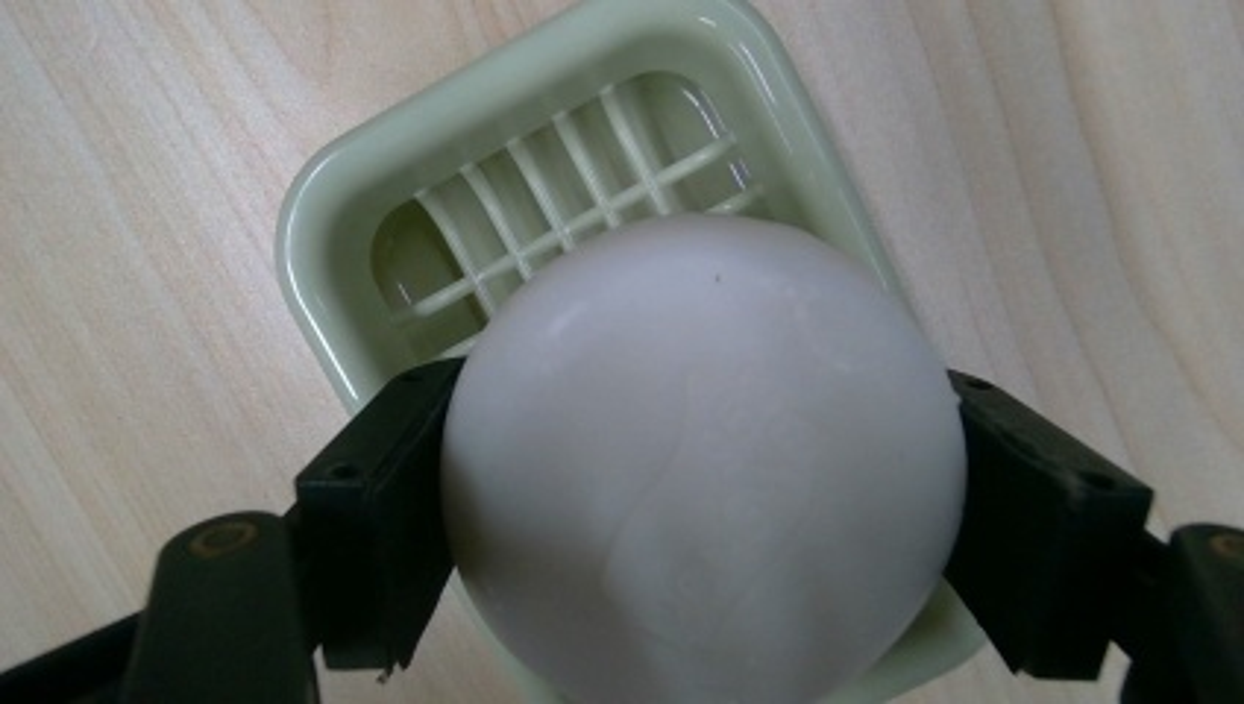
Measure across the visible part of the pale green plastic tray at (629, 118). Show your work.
Real span ≈ 8.4 cm
Edges: (280, 245), (822, 131)
Span in the image = √((822 - 280)² + (245 - 131)²) = 554 px
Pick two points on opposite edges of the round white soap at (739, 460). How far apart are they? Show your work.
Real span ≈ 6.2 cm
Edges: (444, 460), (963, 460)
Span in the image = 963 - 444 = 519 px
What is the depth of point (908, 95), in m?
0.124
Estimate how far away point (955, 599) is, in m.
0.106
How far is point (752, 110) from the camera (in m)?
0.096
